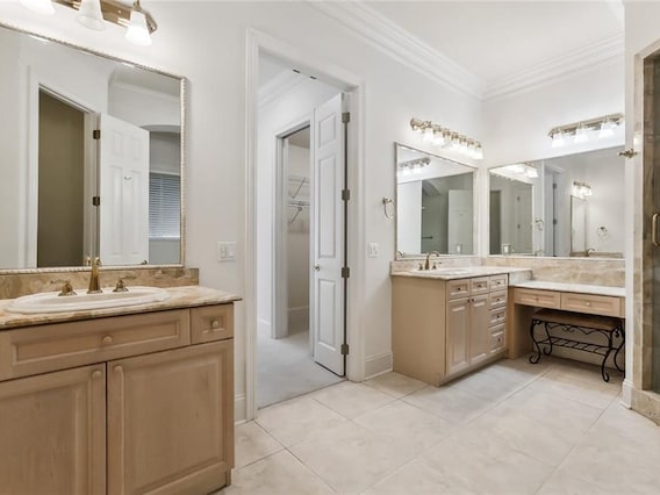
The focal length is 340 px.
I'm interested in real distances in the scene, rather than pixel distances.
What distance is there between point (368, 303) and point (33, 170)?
7.58ft

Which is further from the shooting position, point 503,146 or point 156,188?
point 503,146

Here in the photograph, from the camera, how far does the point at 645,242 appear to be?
7.58ft

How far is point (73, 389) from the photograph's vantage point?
1.17 m

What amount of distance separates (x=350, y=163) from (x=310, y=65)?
784 millimetres

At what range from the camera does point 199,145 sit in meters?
1.99

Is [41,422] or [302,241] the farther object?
[302,241]

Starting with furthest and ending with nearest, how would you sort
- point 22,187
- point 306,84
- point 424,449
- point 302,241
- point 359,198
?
1. point 302,241
2. point 306,84
3. point 359,198
4. point 424,449
5. point 22,187

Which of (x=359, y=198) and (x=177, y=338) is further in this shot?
(x=359, y=198)

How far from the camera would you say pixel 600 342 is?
128 inches

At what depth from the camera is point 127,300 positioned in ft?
4.48

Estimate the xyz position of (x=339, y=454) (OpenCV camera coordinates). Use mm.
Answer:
(49, 1095, 1816)

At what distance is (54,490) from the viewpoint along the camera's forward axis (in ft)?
3.73

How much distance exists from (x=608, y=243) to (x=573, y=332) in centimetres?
90

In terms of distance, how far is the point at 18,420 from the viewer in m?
1.07

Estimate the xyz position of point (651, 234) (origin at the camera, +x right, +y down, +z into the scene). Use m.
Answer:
(2.07, -0.09, 2.29)

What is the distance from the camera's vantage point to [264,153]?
13.6 feet

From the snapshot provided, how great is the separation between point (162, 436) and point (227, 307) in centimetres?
56

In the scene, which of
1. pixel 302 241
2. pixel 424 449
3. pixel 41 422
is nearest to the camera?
pixel 41 422

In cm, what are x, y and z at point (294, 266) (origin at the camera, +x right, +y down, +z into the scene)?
(-50, 26, 472)

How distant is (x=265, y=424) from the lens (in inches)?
83.3

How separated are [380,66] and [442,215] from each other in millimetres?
1576

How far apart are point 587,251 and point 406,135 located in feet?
6.81
